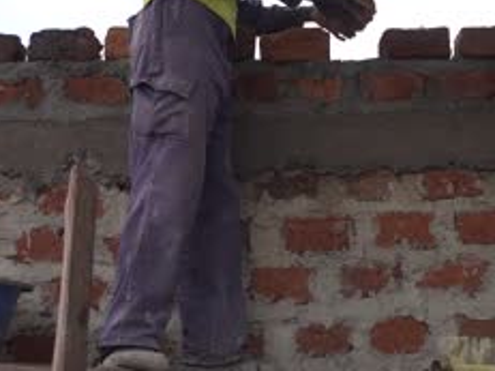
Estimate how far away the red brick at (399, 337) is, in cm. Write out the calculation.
Endpoints: (370, 333), (429, 333)
Physical size ≈ 14.3 cm
Size in pixels = 429 - 370 = 59 px
Focal length ≈ 1010 px
Distance from the camera = focal length × physical size / size in pixels = 1010 × 14.3 / 59 = 244.8 cm
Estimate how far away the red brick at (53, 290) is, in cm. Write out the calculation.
Endpoints: (46, 290), (108, 287)
Physical size ≈ 15.4 cm
Size in pixels = √((108 - 46)² + (290 - 287)²) = 62 px
Distance from the camera = focal length × physical size / size in pixels = 1010 × 15.4 / 62 = 250.9 cm
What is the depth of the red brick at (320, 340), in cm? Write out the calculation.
Endpoints: (295, 342), (350, 335)
Physical size ≈ 13.4 cm
Size in pixels = √((350 - 295)² + (342 - 335)²) = 55 px
Distance from the camera = focal length × physical size / size in pixels = 1010 × 13.4 / 55 = 246.1 cm
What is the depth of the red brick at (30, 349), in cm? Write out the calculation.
Endpoints: (7, 346), (53, 346)
Physical size ≈ 11.4 cm
Size in pixels = 53 - 7 = 46 px
Distance from the camera = focal length × physical size / size in pixels = 1010 × 11.4 / 46 = 250.3 cm
